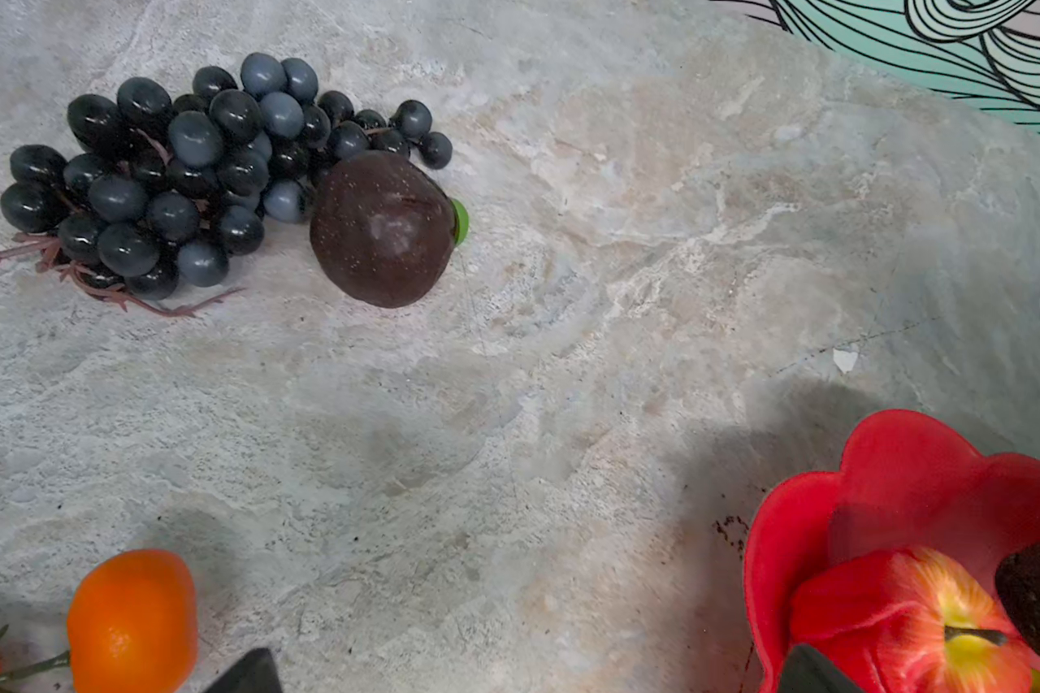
Prompt: need width of the dark brown fruit near (381,231)
Response: 5.6 cm

